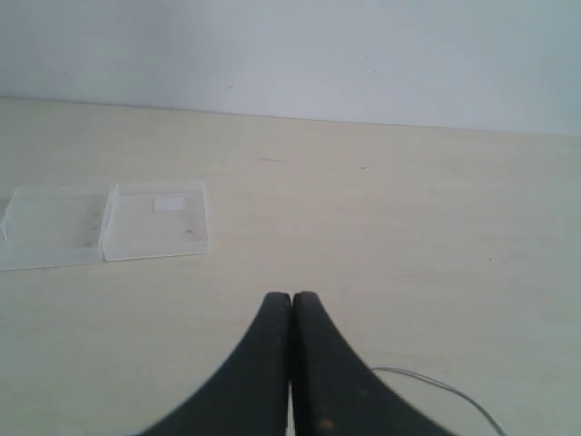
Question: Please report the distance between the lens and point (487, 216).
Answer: roughly 48.7 cm

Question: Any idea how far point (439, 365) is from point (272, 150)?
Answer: roughly 34.9 cm

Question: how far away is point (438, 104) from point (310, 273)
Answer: roughly 39.1 cm

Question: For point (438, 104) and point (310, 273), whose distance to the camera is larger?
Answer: point (438, 104)

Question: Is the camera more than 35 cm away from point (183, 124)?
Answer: yes

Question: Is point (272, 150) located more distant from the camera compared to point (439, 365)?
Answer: yes

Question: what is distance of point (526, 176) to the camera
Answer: roughly 56.9 cm

